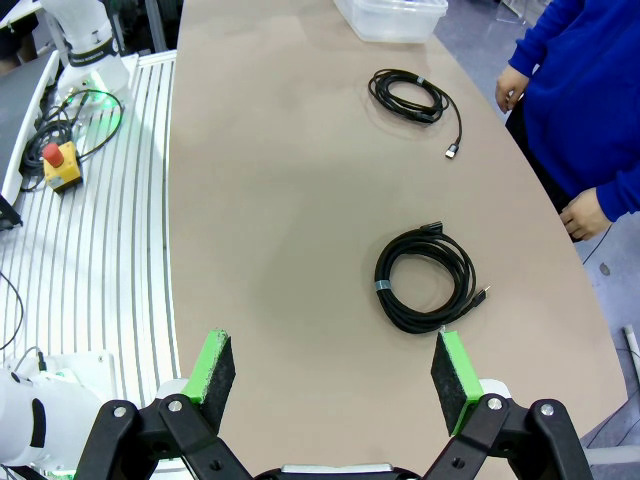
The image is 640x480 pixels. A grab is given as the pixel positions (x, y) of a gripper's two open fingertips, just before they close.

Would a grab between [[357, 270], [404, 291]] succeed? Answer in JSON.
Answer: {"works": true}

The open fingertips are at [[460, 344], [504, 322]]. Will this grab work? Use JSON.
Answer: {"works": false, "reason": "misses"}

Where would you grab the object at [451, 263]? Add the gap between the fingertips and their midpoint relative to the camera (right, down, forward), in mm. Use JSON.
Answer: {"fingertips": [[398, 225], [424, 270]], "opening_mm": 71, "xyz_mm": [115, -3, 455]}

